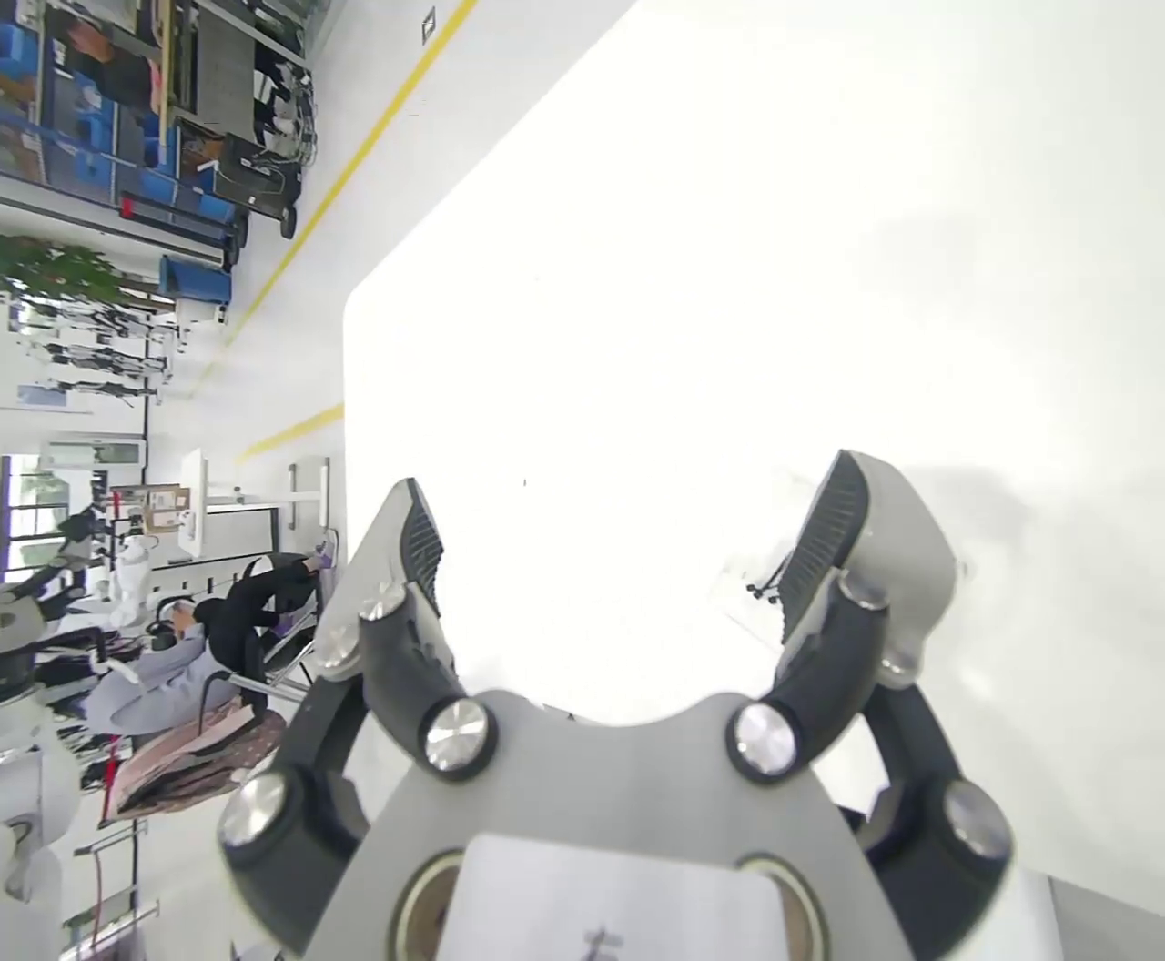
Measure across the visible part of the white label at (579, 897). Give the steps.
True span ≈ 3.4 cm
Endpoints: (453, 897), (779, 897)
Apparent span = 779 - 453 = 326 px
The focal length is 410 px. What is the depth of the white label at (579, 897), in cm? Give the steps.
Distance = focal length * true span / apparent span = 410 * 3.4 / 326 = 4.3 cm
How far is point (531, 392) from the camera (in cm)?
41.0
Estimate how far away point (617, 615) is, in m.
0.338
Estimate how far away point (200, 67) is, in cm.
247.7
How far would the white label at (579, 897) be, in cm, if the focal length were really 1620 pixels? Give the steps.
Distance = focal length * true span / apparent span = 1620 * 3.4 / 326 = 16.9 cm
